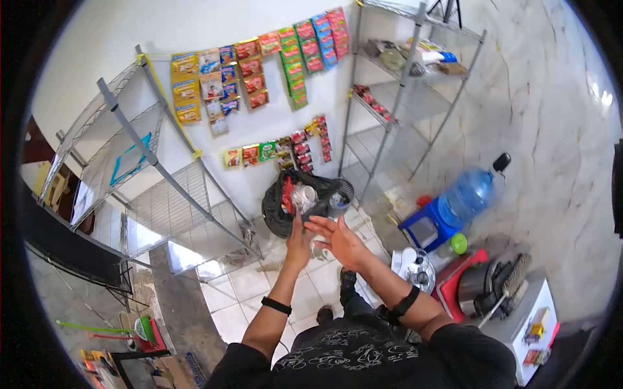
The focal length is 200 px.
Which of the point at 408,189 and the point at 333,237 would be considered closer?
the point at 333,237

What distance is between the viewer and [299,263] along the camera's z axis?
1.588 feet

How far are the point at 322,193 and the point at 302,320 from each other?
93.4cm

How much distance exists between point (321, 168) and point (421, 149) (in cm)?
84.6

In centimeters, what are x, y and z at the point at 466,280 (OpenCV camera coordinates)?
(87.2, 56.1, 89.9)

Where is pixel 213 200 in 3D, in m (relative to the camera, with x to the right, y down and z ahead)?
(-0.674, 0.069, 1.078)

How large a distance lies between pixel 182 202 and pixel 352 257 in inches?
30.72

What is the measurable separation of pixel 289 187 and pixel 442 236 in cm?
108.8

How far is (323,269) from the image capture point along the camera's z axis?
54.88 inches

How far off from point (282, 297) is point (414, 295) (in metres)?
0.314

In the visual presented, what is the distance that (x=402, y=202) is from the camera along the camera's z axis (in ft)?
5.516

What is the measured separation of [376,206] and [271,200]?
955 millimetres

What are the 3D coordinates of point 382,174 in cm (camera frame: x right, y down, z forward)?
(51.1, -12.6, 169.2)

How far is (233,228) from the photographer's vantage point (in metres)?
1.090

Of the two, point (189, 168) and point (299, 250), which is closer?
point (299, 250)

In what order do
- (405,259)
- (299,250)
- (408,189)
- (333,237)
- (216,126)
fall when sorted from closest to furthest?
(333,237) → (299,250) → (216,126) → (405,259) → (408,189)

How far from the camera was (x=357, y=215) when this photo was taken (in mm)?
1632

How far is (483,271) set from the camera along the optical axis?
0.766 meters

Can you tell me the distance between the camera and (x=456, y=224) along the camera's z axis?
109.8 centimetres

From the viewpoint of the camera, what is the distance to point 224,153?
34.47 inches

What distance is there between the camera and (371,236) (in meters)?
1.531

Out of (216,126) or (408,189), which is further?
(408,189)

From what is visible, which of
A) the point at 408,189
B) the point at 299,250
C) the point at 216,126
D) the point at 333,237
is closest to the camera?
the point at 333,237
